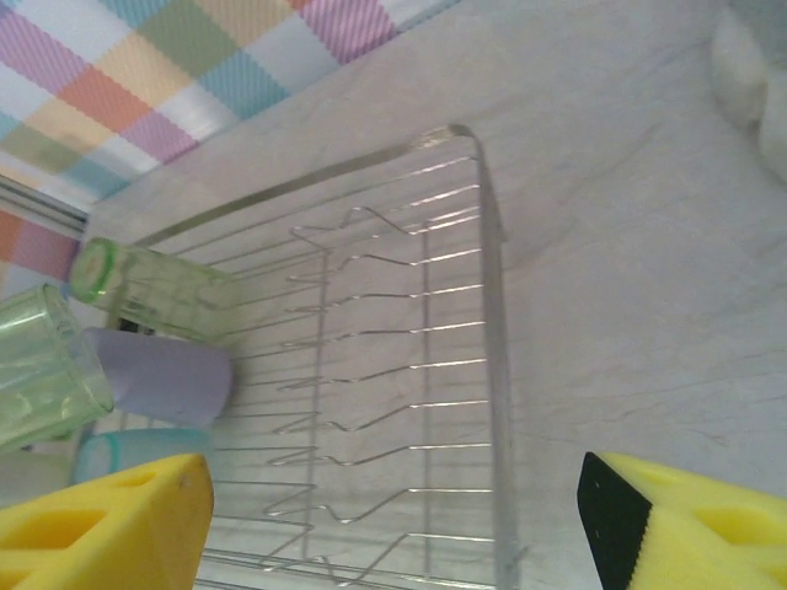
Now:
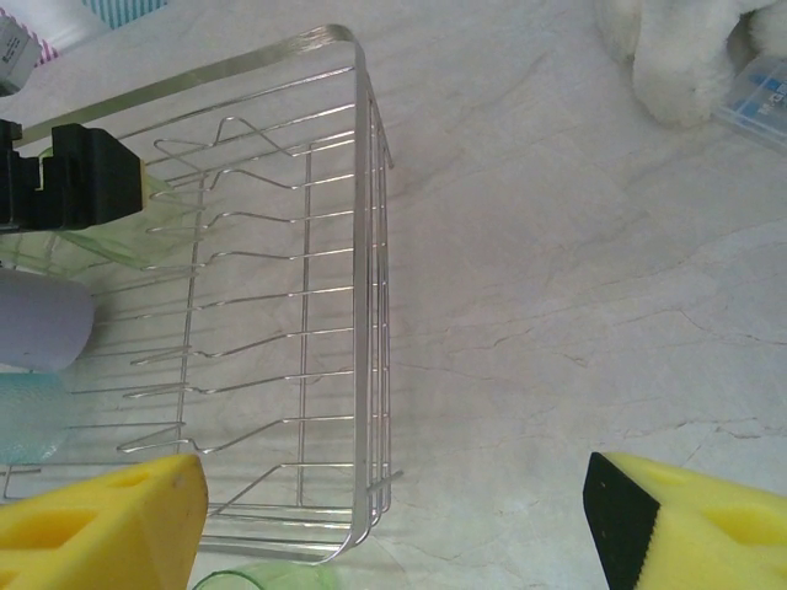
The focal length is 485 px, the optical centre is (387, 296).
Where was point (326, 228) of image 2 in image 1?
[443, 301]
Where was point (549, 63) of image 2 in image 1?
[662, 132]
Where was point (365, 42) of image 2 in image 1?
[473, 121]
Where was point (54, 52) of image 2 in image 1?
[196, 143]
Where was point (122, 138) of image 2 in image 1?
[253, 218]
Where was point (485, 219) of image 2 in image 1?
[603, 290]
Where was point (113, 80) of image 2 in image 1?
[244, 167]
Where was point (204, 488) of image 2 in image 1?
on the gripper
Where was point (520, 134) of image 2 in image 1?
[636, 204]
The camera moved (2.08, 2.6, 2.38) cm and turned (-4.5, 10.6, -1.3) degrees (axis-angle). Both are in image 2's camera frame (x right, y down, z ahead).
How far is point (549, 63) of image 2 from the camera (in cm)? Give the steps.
In image 1: (662, 132)
Lens distortion: small
Without the rotation = (662, 132) rotated by (4.5, -10.6, 1.3) degrees = (563, 109)
Shift in y = 109 - 63 = 46 px
Pixels from centre = 109 - 296 = -187 px
Depth = (focal length * move down - pixels from centre * move ahead) / shift = (485 * 2.6 - (-187) * 2.38) / 46 = (1261 - (-445.06)) / 46 = 1706.06 / 46 = 37.1 cm
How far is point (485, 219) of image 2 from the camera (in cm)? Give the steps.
In image 1: (603, 290)
Lens distortion: small
Without the rotation = (603, 290) rotated by (4.5, -10.6, 1.3) degrees = (504, 257)
Shift in y = 257 - 219 = 38 px
Pixels from centre = 257 - 296 = -39 px
Depth = (focal length * move down - pixels from centre * move ahead) / shift = (485 * 2.6 - (-39) * 2.38) / 38 = (1261 - (-92.82)) / 38 = 1353.82 / 38 = 35.6 cm
